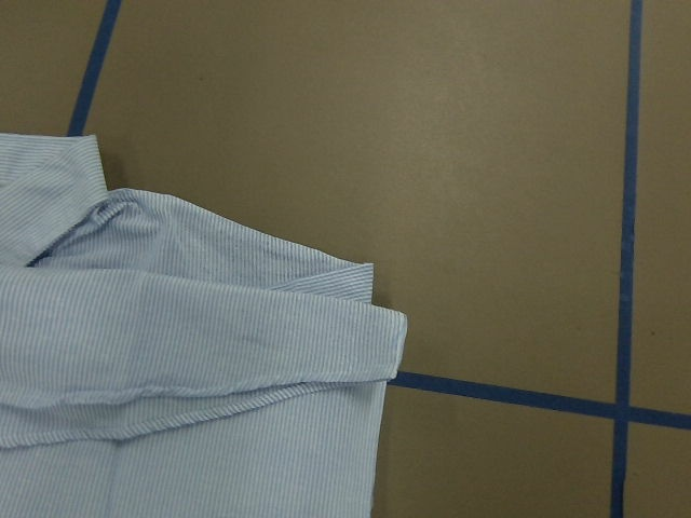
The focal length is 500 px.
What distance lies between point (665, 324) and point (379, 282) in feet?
0.671

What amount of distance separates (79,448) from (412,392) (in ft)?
0.654

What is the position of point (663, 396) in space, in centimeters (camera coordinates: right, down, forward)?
(21.5, 9.5, 33.8)

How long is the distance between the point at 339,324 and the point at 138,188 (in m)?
0.162

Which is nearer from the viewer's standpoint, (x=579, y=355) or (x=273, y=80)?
(x=579, y=355)

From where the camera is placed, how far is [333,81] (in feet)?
1.197

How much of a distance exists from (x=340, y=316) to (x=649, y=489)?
23.1 cm

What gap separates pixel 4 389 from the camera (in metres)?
0.281

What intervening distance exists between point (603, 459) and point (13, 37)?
0.491 m

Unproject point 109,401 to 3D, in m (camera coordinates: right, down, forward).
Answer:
(-0.135, 0.082, 0.283)

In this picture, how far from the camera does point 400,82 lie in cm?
37.0

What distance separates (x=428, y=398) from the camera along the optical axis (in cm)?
32.2

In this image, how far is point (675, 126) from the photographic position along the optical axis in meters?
0.385

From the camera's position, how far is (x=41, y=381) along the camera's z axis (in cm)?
28.2

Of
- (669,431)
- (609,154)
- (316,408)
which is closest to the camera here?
(316,408)

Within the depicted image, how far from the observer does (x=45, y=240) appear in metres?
0.311

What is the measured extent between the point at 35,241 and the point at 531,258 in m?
0.327

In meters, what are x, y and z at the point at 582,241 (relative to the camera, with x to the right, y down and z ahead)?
(0.168, -0.012, 0.357)

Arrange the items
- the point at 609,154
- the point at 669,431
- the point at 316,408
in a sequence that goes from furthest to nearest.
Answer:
the point at 609,154
the point at 669,431
the point at 316,408

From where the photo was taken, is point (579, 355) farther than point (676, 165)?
No

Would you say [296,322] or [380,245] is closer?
[296,322]

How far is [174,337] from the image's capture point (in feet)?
0.974

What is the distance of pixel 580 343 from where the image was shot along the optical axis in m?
0.340
